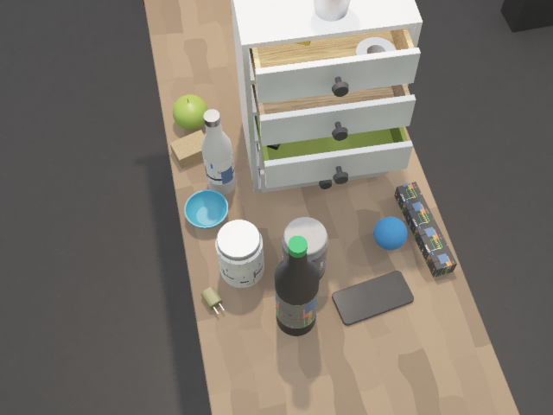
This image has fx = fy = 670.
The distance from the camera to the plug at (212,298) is 4.2 ft.
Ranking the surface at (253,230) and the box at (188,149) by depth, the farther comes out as the box at (188,149).
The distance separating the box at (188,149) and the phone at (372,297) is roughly 1.7 ft.
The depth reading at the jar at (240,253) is 4.0 ft.
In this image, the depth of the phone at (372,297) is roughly 4.3 ft.
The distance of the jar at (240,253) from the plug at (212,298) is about 0.4 ft.
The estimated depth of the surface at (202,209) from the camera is 4.6 ft.
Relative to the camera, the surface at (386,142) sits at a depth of 4.2 ft.
